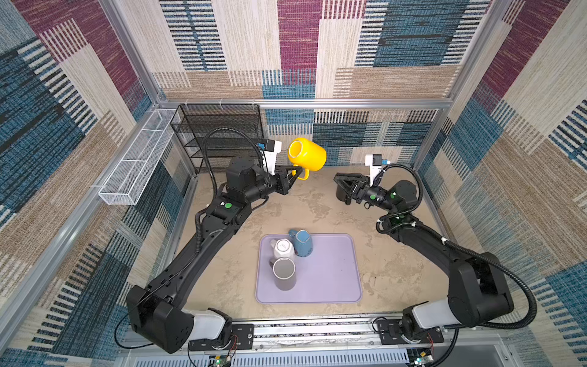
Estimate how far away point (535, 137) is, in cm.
63.5
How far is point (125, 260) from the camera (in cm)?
77.2
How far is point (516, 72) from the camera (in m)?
0.69
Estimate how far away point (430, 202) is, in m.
1.14
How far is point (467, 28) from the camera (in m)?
0.78
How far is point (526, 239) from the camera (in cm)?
67.2
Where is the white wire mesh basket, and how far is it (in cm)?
(125, 185), 71.6 cm
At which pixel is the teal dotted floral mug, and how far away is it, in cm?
(302, 240), 85.3 cm
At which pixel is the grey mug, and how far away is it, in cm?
(283, 268), 78.0 cm
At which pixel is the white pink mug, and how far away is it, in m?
(283, 247), 0.832 m
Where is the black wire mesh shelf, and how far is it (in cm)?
(208, 135), 53.9 cm
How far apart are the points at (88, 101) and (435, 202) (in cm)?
136.9
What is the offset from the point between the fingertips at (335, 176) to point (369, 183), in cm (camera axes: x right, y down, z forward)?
8.9, 2.4, -4.9
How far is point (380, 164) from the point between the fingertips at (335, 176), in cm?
13.5
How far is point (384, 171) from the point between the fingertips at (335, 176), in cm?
14.2
